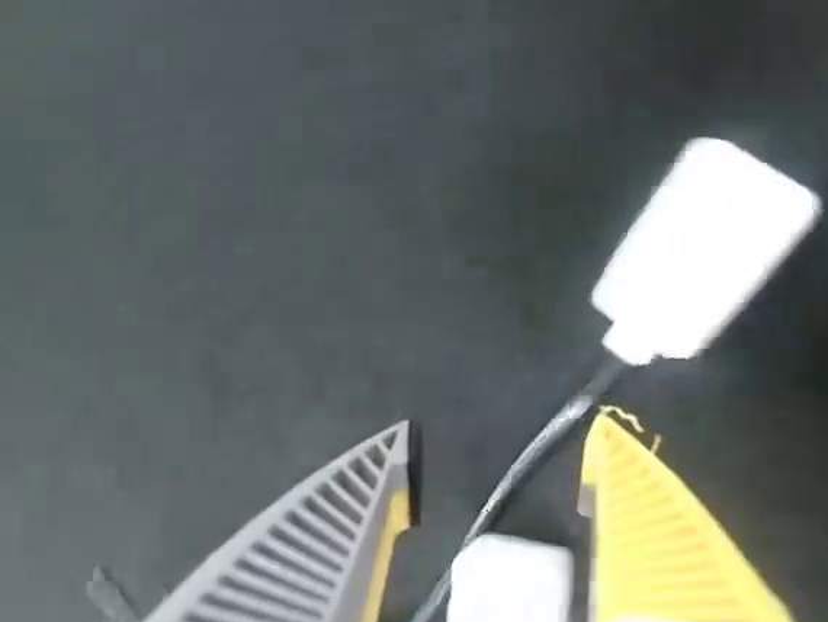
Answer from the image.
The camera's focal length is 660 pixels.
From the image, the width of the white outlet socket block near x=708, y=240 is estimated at 3.9 centimetres.
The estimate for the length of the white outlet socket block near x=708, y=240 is 6.5 centimetres.
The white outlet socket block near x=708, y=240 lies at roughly 18.4 centimetres from the camera.
